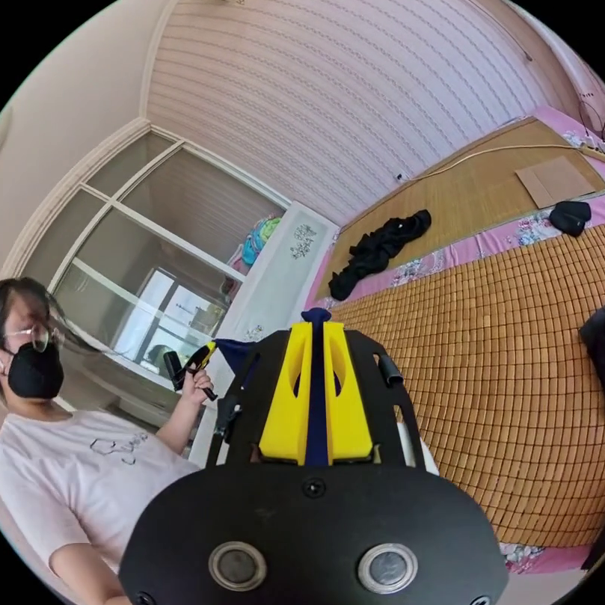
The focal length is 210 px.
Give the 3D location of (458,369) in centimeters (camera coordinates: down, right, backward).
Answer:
(18.9, 46.3, -49.4)

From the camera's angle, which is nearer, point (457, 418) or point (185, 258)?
point (457, 418)

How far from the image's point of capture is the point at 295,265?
1886mm

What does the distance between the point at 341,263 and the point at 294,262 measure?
0.45 m

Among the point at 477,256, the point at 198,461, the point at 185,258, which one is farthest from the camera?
the point at 185,258

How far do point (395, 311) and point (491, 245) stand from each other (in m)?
0.49

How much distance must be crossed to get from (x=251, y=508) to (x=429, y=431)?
652 millimetres

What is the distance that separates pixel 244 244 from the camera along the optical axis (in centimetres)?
215.7

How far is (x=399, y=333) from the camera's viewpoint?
786mm

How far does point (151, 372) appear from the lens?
4.094 ft

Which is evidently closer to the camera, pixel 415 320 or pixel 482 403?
pixel 482 403

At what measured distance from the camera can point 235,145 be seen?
5.380 feet

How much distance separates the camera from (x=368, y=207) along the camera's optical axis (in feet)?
6.04

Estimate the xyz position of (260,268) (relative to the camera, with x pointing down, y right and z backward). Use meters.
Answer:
(-0.285, -0.350, -1.739)

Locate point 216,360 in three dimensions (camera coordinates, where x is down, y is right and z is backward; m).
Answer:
(0.386, -0.598, -1.345)

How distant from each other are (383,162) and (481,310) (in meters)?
1.42

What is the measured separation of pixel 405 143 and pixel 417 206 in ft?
1.78

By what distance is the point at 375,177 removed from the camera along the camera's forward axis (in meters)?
1.54

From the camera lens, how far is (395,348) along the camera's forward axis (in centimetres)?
76.0

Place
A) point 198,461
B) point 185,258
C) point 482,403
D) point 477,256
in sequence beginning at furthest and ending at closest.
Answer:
point 185,258 → point 198,461 → point 477,256 → point 482,403

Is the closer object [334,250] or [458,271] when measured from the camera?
[458,271]

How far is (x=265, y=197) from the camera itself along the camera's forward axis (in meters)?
2.06

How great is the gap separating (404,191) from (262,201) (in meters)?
1.42
